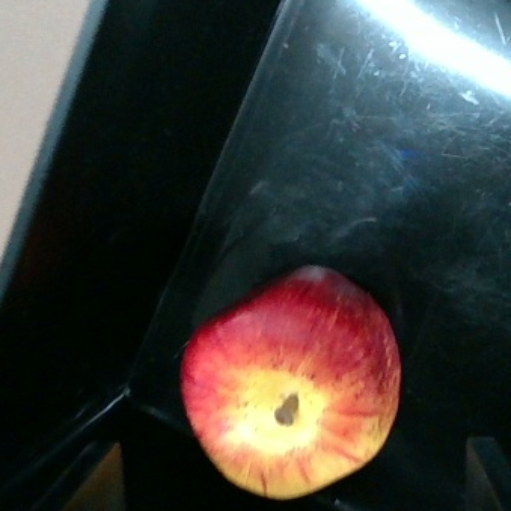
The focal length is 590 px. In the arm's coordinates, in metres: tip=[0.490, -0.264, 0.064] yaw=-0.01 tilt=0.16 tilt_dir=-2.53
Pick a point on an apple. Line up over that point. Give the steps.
Apple: at (291, 376)
Where the gripper would land: (302, 441)
Offset right in the image: about -0.003 m
Offset up in the image: about 0.020 m
Image right, in the arm's axes = (cos(yaw), sin(yaw)) = (cos(-0.01), sin(-0.01)) = (1.000, -0.010)
Image up, in the arm's axes = (-sin(yaw), cos(yaw)) = (0.010, 1.000)
Move = offset right * image right + offset up * image up = -0.003 * (1.000, -0.010) + 0.020 * (0.010, 1.000) = (-0.003, 0.020) m
New position = tip + move = (0.490, -0.264) + (-0.003, 0.020) = (0.487, -0.244) m
Length of the move = sqrt((-0.003)^2 + 0.020^2) = 0.02022 m
Lined up before the move (within 0.02 m)? 0.02022 >= 0.02, so no
